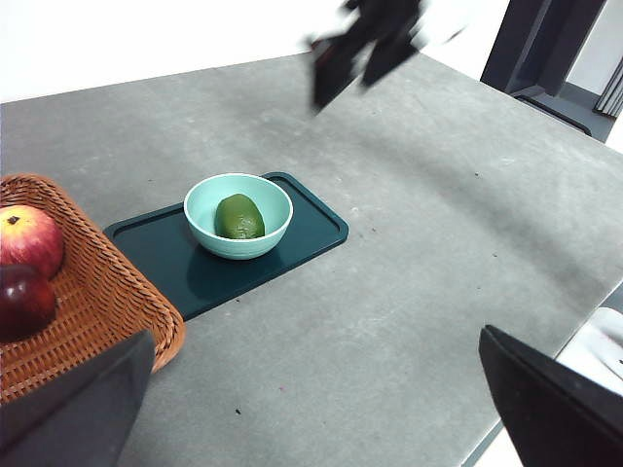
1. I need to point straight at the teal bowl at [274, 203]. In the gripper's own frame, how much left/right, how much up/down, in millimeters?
Aligning the claw with the teal bowl at [274, 203] in the gripper frame takes 56mm to the left and 84mm down.
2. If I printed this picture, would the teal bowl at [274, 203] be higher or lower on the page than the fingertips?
The teal bowl at [274, 203] is higher in the picture.
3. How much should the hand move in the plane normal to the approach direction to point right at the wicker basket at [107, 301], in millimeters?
Move the gripper 201mm to the left and 135mm down.
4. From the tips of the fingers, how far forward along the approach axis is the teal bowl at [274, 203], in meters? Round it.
Roughly 0.42m.
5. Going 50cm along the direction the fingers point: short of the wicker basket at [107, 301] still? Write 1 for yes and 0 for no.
0
